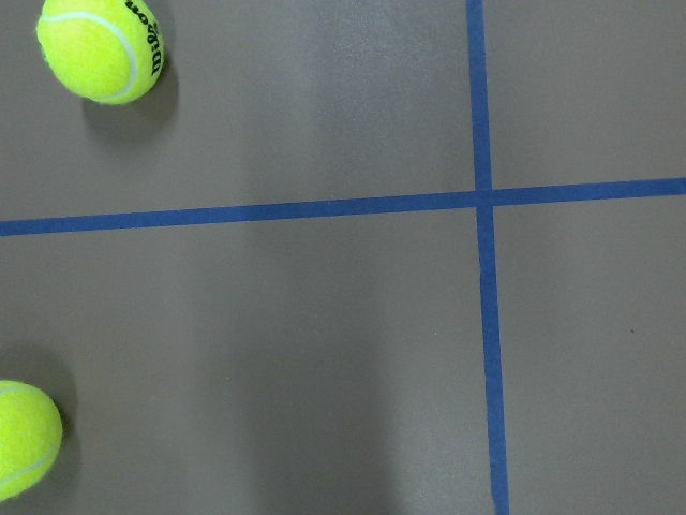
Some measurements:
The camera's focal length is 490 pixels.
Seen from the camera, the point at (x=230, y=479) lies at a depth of 12.6 inches.
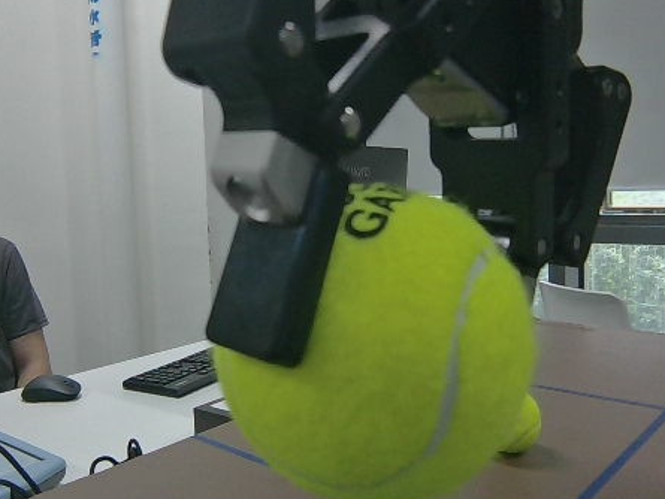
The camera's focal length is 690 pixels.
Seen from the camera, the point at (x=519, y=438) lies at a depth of 27.7 inches.
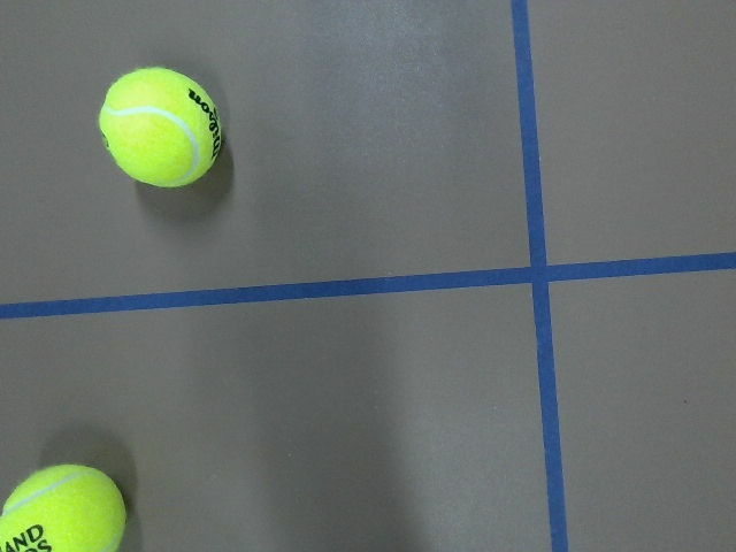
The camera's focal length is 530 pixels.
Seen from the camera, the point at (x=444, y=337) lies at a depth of 13.4 inches.
